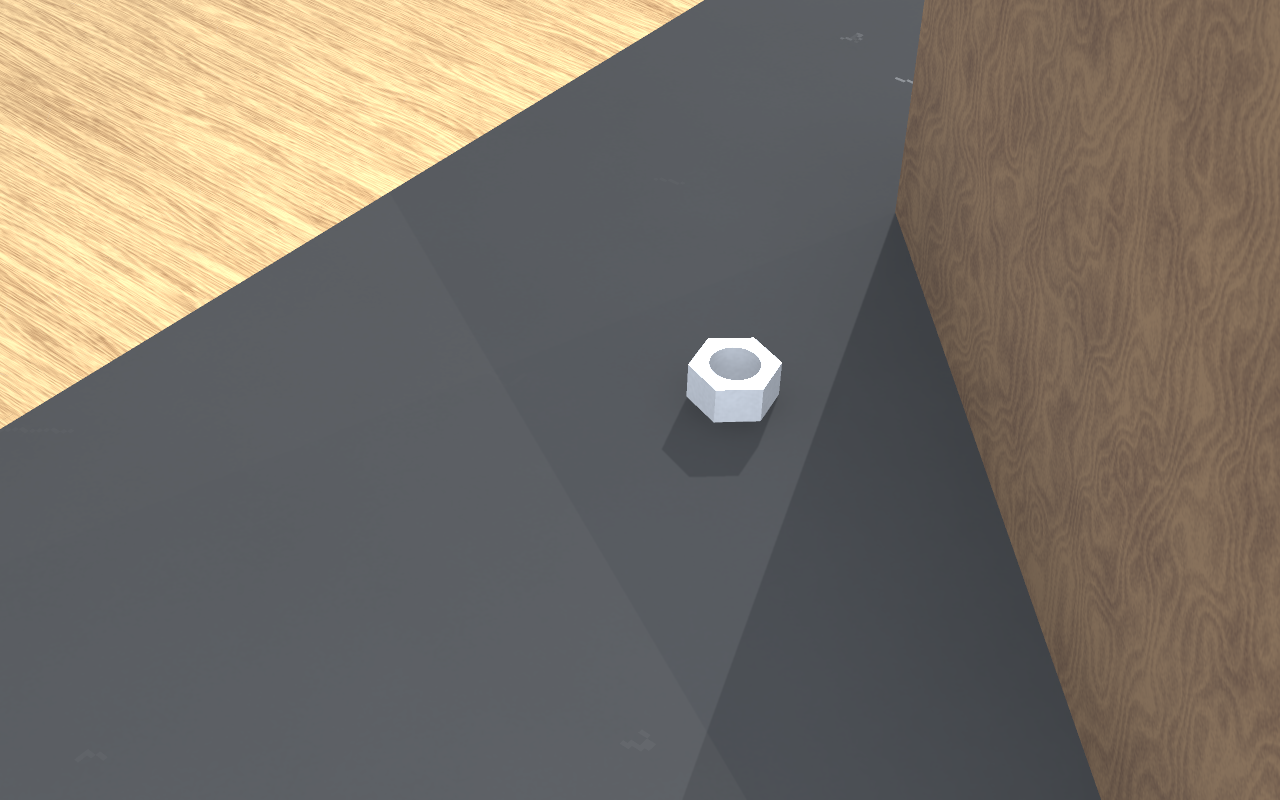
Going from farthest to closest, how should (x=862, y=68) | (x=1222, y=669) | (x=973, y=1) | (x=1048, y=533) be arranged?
(x=862, y=68) > (x=973, y=1) > (x=1048, y=533) > (x=1222, y=669)

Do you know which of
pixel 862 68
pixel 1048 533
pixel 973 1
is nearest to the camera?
pixel 1048 533

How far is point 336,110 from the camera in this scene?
6.249ft

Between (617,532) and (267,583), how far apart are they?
0.051m

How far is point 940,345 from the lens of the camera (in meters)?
0.318

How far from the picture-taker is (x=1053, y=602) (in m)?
0.264

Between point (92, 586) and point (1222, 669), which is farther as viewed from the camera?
point (92, 586)

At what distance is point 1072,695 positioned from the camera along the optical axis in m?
0.257

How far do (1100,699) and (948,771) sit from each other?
2.2cm

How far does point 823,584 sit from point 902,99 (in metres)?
0.135

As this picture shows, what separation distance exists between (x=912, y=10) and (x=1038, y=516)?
0.548 ft

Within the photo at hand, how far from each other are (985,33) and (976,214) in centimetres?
2.7

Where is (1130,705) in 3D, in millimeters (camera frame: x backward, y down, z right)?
(-235, 37, 60)

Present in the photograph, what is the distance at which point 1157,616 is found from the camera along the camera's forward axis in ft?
0.736

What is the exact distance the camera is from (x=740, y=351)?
306 millimetres

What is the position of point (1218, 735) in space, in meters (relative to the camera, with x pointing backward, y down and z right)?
(-0.208, 0.036, 0.062)

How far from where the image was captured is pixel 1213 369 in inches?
8.06

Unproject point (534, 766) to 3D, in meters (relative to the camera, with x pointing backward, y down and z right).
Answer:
(-0.249, 0.047, -0.014)

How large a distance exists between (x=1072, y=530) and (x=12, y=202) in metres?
1.654

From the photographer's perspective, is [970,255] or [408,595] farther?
[970,255]

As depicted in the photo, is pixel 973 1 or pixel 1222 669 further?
pixel 973 1

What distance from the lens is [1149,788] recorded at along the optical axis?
23.0 centimetres

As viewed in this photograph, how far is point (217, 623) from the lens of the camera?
26.6cm
